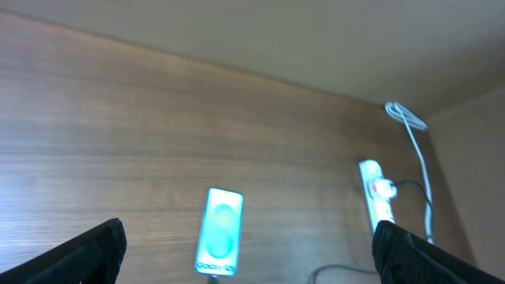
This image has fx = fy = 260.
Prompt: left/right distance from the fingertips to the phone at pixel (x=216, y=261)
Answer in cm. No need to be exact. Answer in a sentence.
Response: The lateral move that lines the hand up with the phone is 6 cm left.

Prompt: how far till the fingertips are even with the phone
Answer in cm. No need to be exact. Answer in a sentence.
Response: In the pointing direction, the distance still to close between the jaws and the phone is 23 cm.

